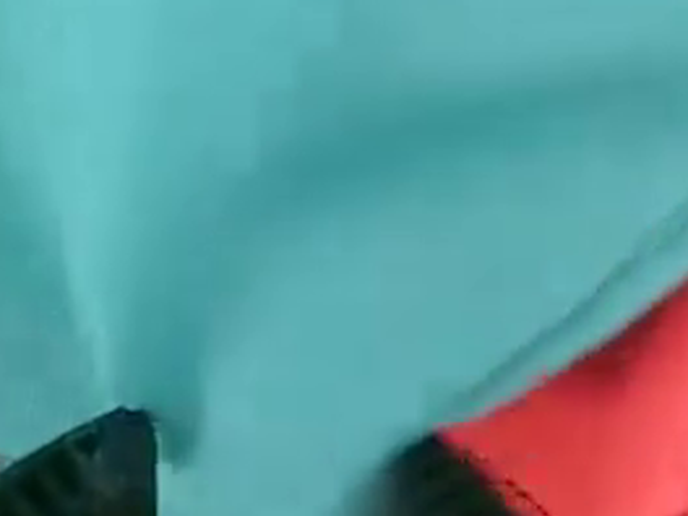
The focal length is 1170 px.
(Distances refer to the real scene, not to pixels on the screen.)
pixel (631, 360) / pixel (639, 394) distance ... 5 millimetres.
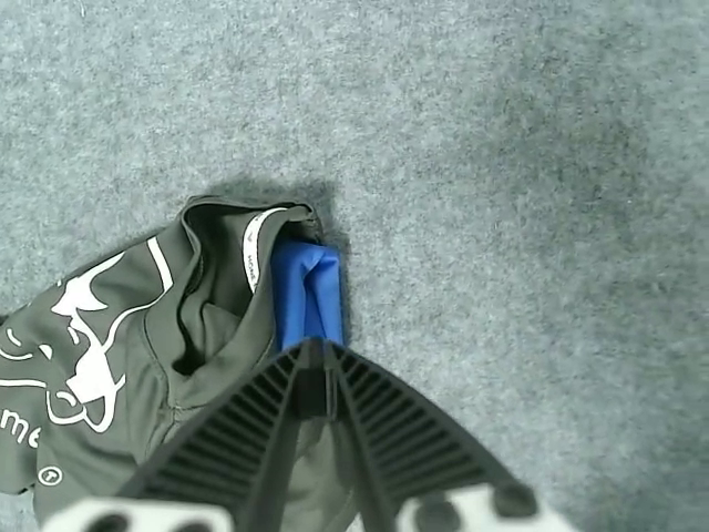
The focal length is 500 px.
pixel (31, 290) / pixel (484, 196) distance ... 293 millimetres.
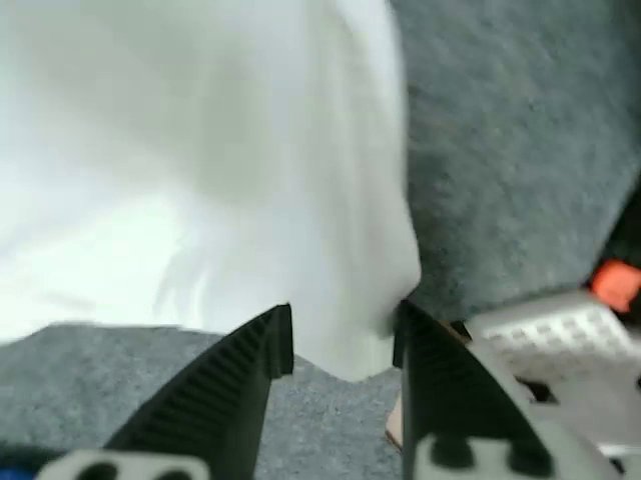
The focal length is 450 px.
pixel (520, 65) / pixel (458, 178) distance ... 45 millimetres.
